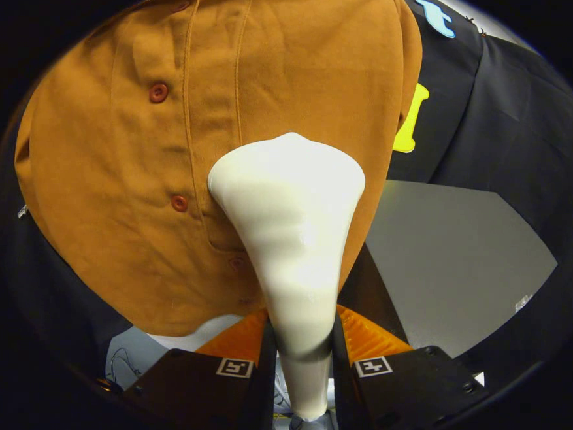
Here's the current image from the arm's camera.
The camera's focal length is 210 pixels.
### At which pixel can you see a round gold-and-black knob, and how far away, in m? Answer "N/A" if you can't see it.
N/A

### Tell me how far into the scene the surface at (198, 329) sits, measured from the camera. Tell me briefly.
0.277 m.

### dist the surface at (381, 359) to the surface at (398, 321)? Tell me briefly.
Somewhere around 0.104 m.

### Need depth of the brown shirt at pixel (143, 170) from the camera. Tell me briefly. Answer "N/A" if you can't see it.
Somewhere near 0.134 m.

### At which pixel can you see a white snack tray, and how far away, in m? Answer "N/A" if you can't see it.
N/A

